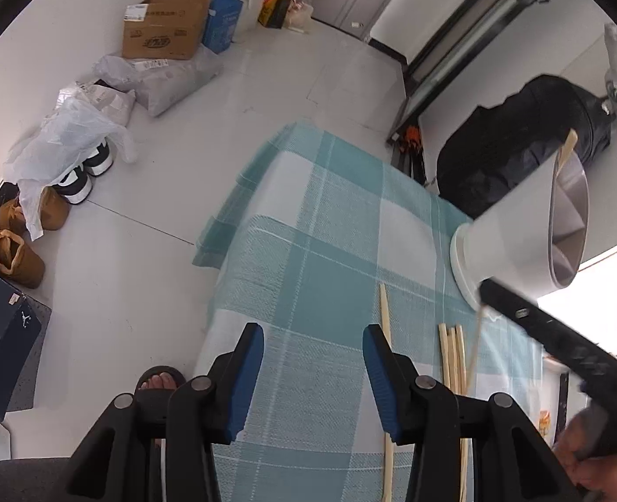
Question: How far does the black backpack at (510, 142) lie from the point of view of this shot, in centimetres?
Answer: about 39.5 centimetres

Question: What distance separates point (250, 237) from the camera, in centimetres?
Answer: about 18.1 centimetres

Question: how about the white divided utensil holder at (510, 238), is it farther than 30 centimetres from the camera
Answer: no

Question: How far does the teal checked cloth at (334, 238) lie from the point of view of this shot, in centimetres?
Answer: about 21.0 centimetres

